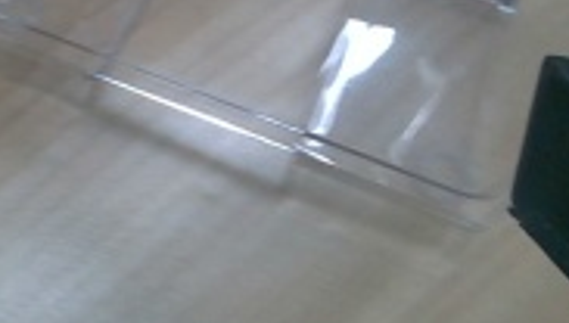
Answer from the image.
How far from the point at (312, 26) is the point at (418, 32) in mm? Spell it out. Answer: thirty-one millimetres
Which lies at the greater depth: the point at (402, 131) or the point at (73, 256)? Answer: the point at (402, 131)
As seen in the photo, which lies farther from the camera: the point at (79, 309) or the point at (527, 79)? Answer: the point at (527, 79)
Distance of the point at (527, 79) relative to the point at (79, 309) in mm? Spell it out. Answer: one hundred thirty-eight millimetres
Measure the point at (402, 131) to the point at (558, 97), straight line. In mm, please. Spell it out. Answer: one hundred eight millimetres
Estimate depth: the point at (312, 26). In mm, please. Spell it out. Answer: two hundred millimetres
